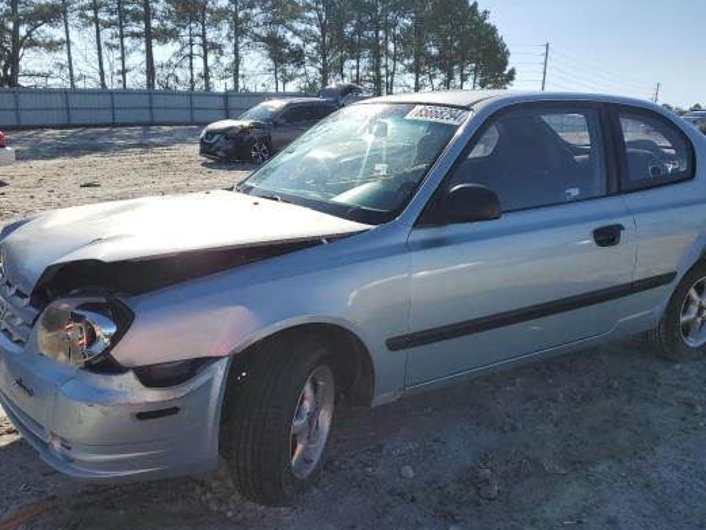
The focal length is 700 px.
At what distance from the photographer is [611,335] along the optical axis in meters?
3.98

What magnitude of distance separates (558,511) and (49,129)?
29419mm

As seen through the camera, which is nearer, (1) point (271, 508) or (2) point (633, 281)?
(1) point (271, 508)

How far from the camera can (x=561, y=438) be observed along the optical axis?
353cm

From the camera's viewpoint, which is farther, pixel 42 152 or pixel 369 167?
pixel 42 152

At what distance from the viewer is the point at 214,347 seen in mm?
2496

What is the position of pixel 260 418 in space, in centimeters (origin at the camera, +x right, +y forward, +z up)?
(-35, 265, -58)

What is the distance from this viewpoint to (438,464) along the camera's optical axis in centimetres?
327

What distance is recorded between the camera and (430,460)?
330cm

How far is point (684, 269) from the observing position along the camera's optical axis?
422 centimetres

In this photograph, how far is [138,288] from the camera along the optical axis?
256cm

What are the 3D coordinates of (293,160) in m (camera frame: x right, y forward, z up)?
(-0.34, 4.08, 0.61)

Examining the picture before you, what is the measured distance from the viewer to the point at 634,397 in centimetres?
400

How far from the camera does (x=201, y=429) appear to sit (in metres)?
2.53

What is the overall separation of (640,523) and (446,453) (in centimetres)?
92

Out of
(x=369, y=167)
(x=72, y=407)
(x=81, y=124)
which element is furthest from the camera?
(x=81, y=124)

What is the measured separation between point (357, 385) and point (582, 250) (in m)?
1.42

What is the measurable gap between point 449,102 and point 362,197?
80 centimetres

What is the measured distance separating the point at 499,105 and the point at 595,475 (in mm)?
1886

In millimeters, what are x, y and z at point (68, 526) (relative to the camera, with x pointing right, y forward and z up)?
(-1116, 2767, -1028)

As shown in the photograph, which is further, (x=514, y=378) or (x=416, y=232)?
(x=514, y=378)

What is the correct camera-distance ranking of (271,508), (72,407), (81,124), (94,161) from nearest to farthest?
(72,407) → (271,508) → (94,161) → (81,124)

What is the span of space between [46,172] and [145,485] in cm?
1375
